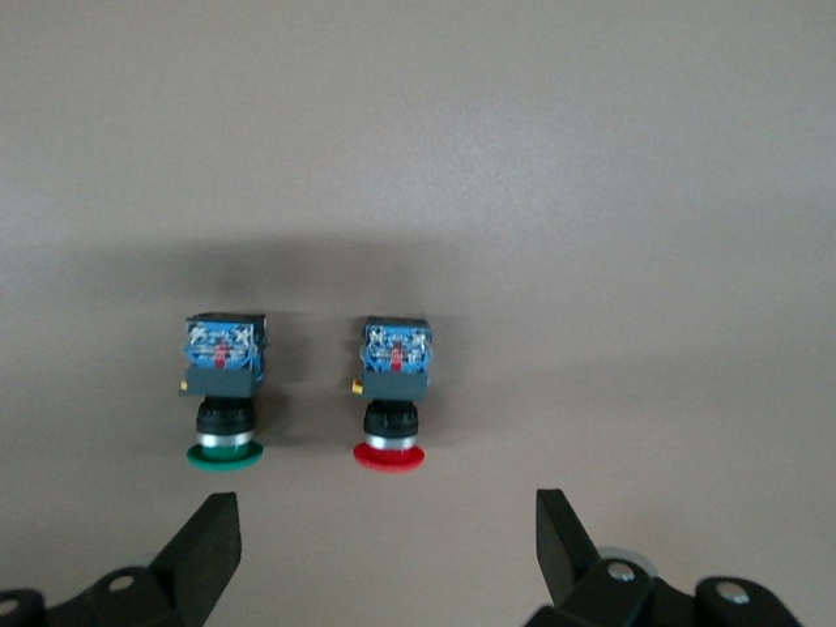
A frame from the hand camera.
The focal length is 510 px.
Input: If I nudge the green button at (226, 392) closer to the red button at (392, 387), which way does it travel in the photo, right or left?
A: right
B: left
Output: A
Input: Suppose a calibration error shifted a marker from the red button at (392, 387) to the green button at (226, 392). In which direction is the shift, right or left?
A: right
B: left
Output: B
